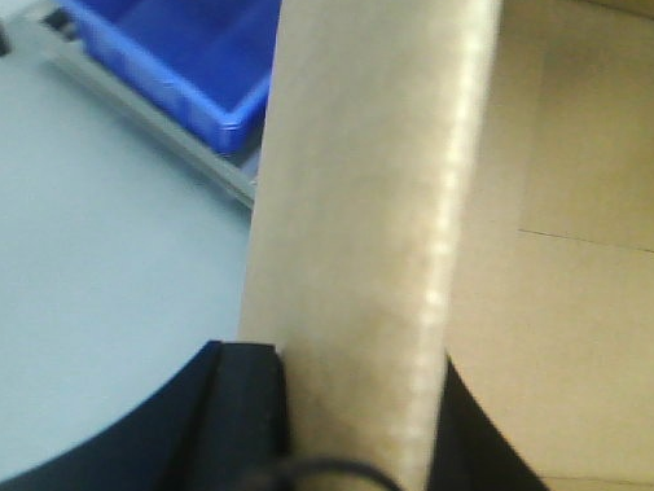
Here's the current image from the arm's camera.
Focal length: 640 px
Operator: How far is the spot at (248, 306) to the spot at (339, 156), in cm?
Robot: 8.7
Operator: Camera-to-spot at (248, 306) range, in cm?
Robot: 17.9
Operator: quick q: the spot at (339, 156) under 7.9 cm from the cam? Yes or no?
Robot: No.
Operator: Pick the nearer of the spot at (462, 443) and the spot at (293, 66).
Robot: spot at (462, 443)
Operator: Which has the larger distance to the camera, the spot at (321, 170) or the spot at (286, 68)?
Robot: spot at (286, 68)
